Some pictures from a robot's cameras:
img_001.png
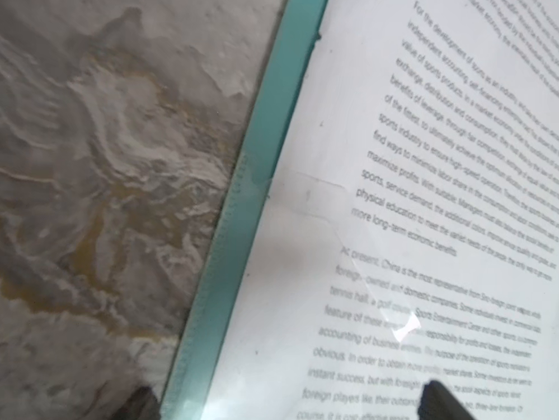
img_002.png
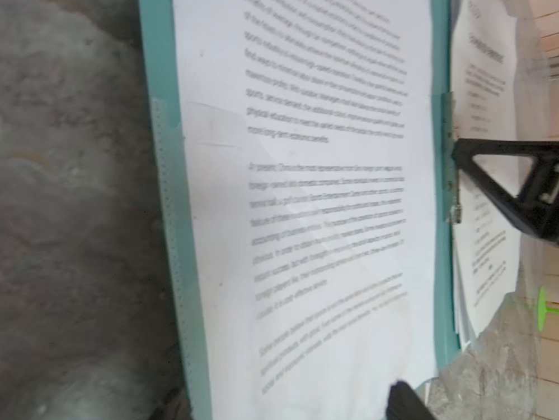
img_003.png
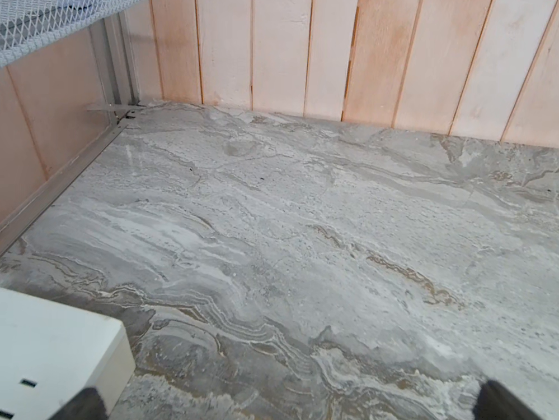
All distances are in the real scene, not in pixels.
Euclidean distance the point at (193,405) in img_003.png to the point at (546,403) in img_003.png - 19.3 cm
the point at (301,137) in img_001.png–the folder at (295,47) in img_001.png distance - 2.5 cm
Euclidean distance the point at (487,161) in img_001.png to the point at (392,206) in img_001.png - 5.8 cm
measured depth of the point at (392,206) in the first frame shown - 13.4 cm
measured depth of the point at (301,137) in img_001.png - 11.3 cm
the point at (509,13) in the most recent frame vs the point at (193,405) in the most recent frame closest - the point at (193,405) in the most recent frame
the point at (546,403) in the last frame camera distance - 20.8 cm
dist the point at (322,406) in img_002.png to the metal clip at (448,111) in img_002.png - 21.6 cm
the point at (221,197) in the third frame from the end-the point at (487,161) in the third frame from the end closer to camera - the point at (221,197) in the third frame from the end
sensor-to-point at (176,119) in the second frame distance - 11.9 cm
